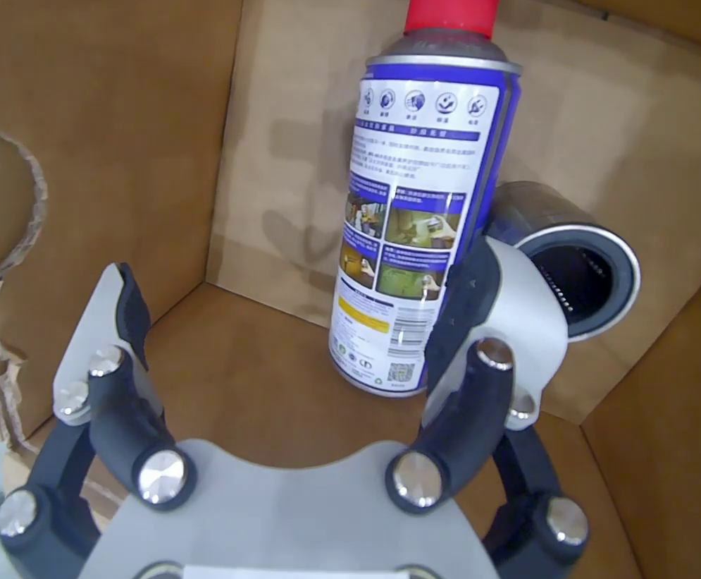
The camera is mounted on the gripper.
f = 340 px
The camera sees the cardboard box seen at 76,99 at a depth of 8.6 cm.
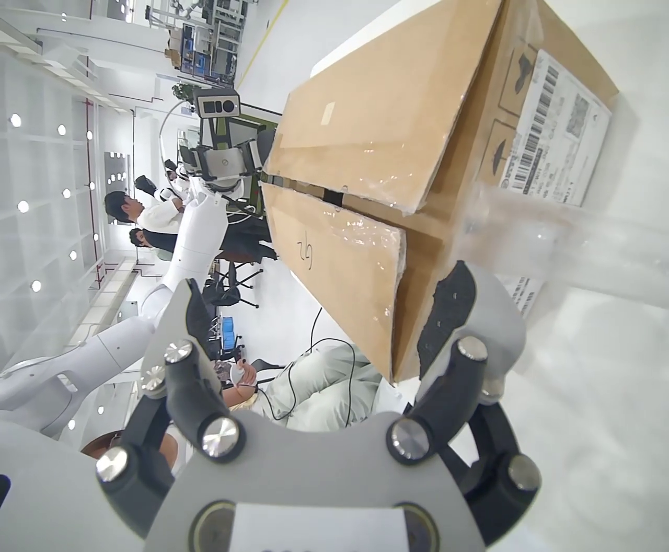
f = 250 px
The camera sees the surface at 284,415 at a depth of 94.0 cm.
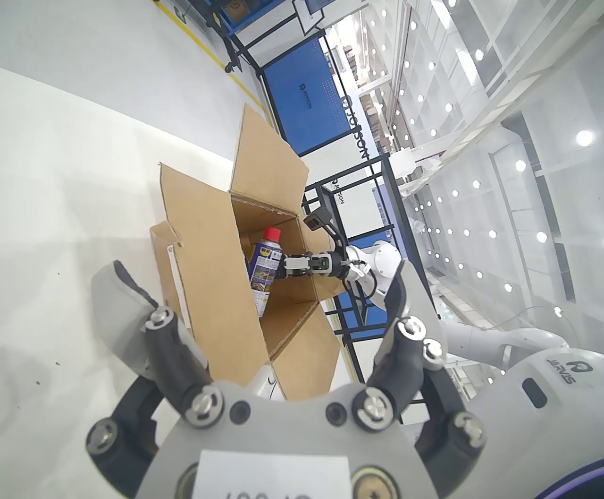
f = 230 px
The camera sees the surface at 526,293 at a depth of 410.6 cm.
